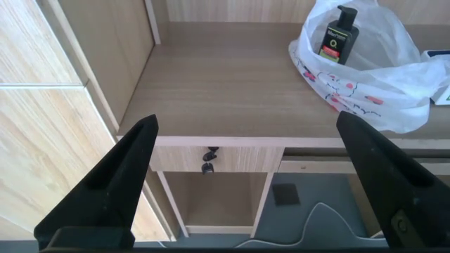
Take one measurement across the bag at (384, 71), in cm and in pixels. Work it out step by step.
True size ≈ 27.5 cm
Endpoints: (305, 23), (429, 99)
Apparent size = √((429 − 305)² + (99 − 23)²) = 145 px
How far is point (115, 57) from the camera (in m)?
0.42
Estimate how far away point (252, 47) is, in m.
0.63
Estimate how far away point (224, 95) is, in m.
0.50
